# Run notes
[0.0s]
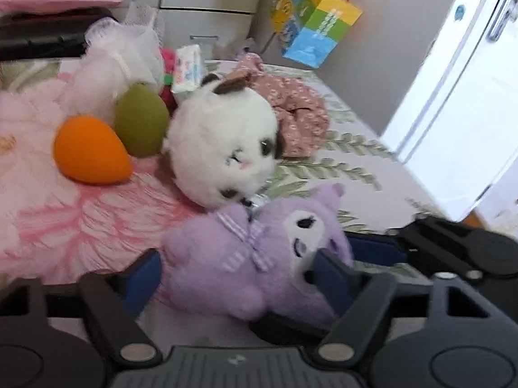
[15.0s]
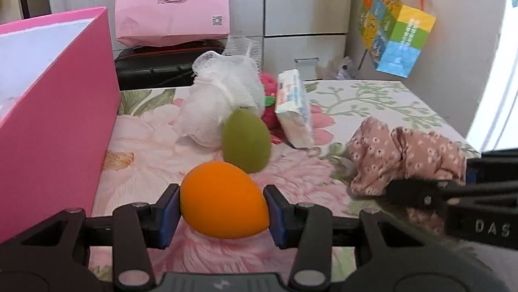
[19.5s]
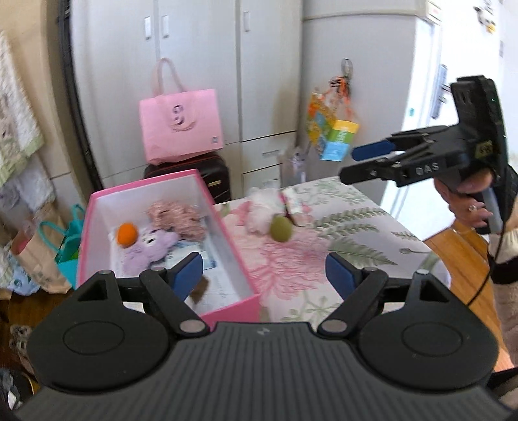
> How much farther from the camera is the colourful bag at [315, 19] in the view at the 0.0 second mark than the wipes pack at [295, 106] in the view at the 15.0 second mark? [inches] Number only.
17.4
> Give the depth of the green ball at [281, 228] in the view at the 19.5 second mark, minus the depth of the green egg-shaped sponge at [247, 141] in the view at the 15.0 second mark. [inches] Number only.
8.1
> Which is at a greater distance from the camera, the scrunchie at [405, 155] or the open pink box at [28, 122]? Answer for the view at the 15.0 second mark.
scrunchie
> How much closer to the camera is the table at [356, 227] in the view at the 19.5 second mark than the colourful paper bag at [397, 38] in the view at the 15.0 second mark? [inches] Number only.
5.7
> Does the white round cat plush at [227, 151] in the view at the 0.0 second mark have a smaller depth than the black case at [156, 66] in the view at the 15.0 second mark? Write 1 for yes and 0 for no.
1
